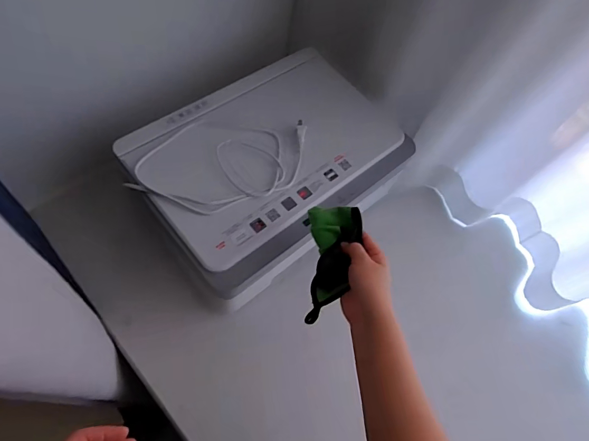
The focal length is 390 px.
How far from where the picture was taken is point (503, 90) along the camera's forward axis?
651 mm

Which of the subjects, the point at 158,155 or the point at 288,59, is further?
the point at 288,59

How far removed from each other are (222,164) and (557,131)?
547mm

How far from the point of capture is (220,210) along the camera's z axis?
59.6cm

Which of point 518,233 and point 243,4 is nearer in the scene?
point 243,4

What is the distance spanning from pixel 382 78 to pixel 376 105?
0.170ft

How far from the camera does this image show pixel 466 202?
82.8 centimetres

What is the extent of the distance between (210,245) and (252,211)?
0.08 m

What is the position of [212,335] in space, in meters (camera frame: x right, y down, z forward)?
(-0.144, 0.201, 0.679)

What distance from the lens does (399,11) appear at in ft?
2.21

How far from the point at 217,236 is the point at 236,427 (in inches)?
12.48

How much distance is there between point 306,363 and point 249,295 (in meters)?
0.15

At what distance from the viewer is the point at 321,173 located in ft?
2.15

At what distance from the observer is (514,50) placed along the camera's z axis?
0.60m

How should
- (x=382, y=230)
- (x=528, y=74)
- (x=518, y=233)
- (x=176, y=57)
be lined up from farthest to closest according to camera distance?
1. (x=382, y=230)
2. (x=518, y=233)
3. (x=176, y=57)
4. (x=528, y=74)

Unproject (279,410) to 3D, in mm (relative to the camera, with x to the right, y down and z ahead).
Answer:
(-24, 316, 644)

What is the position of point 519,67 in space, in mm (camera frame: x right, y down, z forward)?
(354, -242, 611)

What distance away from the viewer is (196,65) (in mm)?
705

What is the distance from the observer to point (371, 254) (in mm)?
502

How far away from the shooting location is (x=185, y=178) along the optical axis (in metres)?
0.61

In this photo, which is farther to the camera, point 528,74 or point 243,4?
point 243,4

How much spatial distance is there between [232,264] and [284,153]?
211mm

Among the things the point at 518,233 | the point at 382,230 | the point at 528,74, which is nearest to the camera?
the point at 528,74
